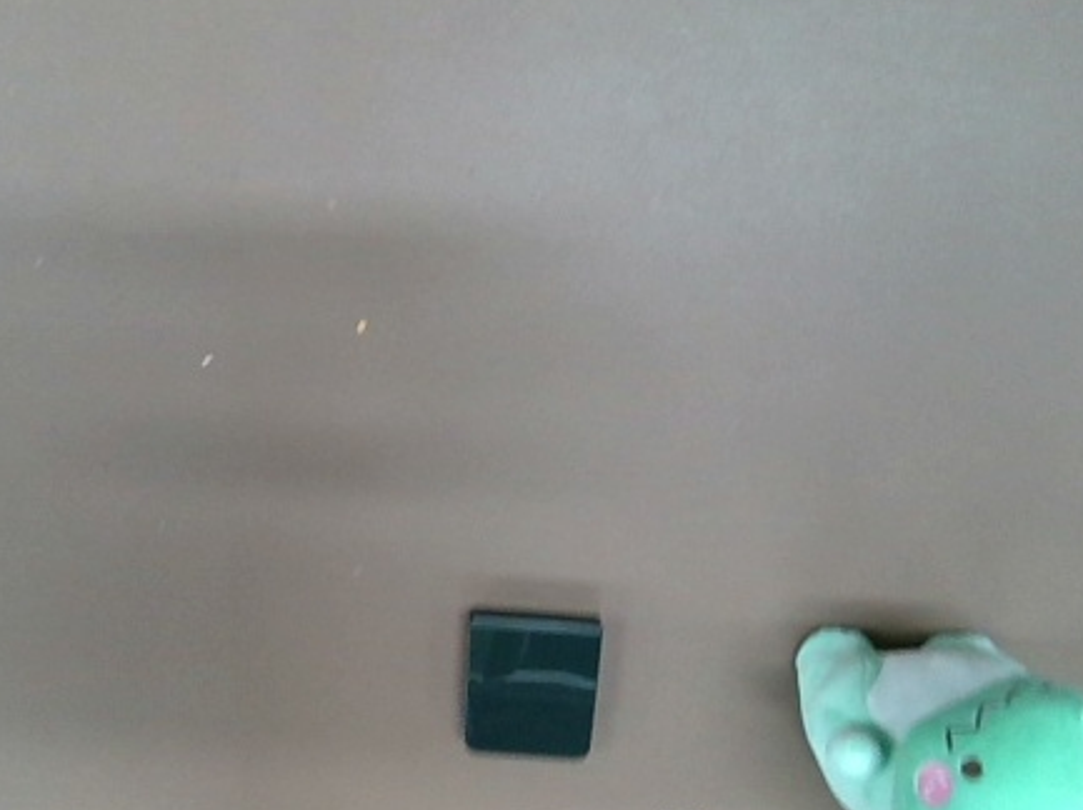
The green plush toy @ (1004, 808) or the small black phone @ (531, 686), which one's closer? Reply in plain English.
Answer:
Between the small black phone @ (531, 686) and the green plush toy @ (1004, 808), the lens is nearest to the green plush toy.
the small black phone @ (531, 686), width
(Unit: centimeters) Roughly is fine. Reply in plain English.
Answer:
To fit around the small black phone @ (531, 686), the fingers should spread 7 cm.
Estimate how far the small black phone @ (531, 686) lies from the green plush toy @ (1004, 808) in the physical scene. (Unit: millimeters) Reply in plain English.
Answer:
The 3D distance between the green plush toy @ (1004, 808) and the small black phone @ (531, 686) comes to 232 mm.
